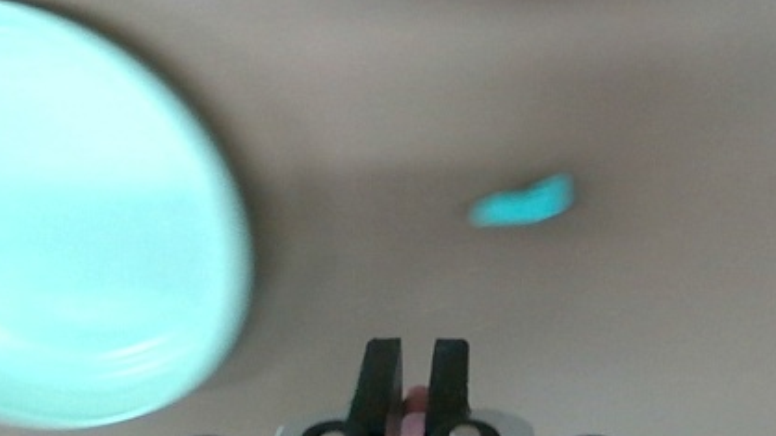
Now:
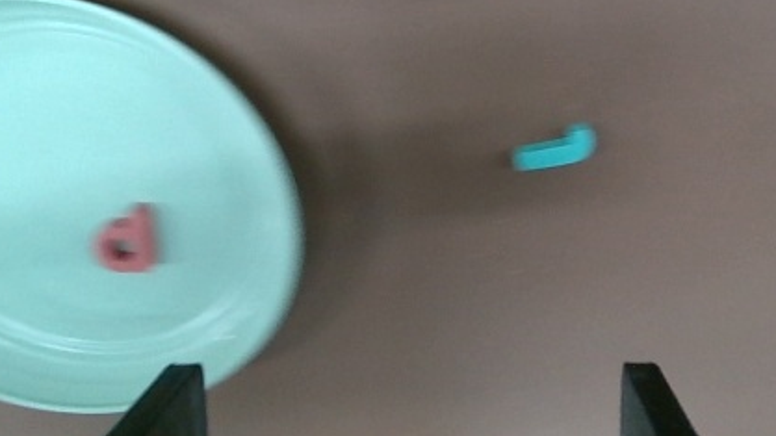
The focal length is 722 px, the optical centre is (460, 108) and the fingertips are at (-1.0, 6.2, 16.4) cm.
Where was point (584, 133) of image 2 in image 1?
[561, 186]
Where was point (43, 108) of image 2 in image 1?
out of view
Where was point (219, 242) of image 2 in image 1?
[162, 272]
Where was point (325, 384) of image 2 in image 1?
[270, 425]
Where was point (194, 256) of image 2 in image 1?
[138, 283]
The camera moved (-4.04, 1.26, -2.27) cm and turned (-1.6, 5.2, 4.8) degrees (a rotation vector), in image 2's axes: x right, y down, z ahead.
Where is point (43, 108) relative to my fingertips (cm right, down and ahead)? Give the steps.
In image 1: out of view, so can't triangulate
Estimated depth: about 29.8 cm
Right of the camera: about -17.4 cm
Down from the camera: about 0.0 cm
Offset = (right, down, depth) - fingertips = (-17.4, 0.0, 29.8) - (-1.0, 6.2, 16.4) = (-16.4, -6.2, 13.4) cm
If I closed now, would that point be between the fingertips? no
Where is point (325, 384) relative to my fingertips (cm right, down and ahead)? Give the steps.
In image 1: (270, 425)
Lens distortion: small
With the camera's turn undone = (270, 425) rotated by (1.6, -5.2, -4.8) degrees = (228, 427)
Disparity in x = 228 - 325 = -97 px
Pixels from centre = 228 - 460 = -232 px
Depth = (focal length * move right - pixels from centre * move ahead) / disparity = (722 * (-4.04) - (-232) * (-2.27)) / (-97) = (-2916.88 - 526.64) / (-97) = -3443.52 / (-97) = 35.5 cm
Right of the camera = (x - centre x) * depth / focal length = (325 - 460) * 35.5 / 722 = -6.6 cm
Down from the camera = (y - centre y) * depth / focal length = (384 - 108) * 35.5 / 722 = 13.6 cm
Offset = (right, down, depth) - fingertips = (-6.6, 13.6, 35.5) - (-1.0, 6.2, 16.4) = (-5.6, 7.4, 19.1) cm
If I closed now, would that point be between the fingertips? no
